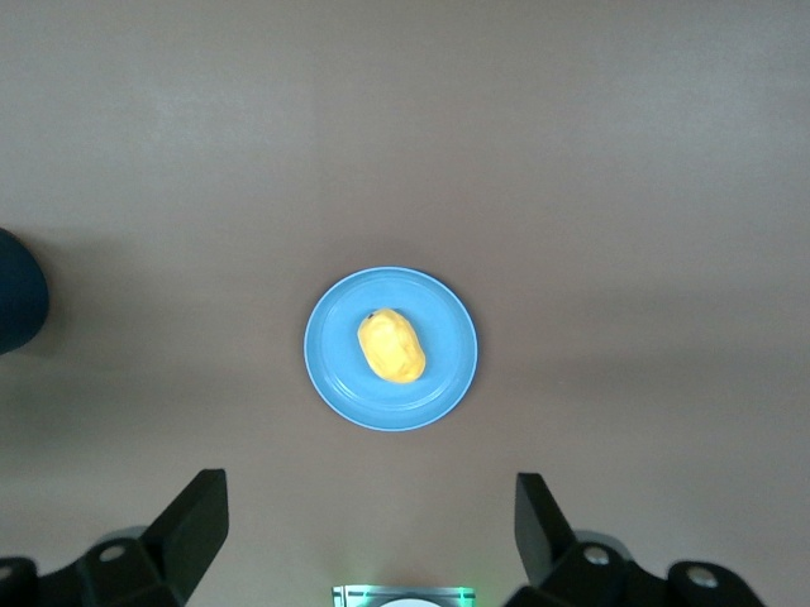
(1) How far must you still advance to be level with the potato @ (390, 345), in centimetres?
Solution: 36.2
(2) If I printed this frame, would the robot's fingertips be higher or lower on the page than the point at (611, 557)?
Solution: higher
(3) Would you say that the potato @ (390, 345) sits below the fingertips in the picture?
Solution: no
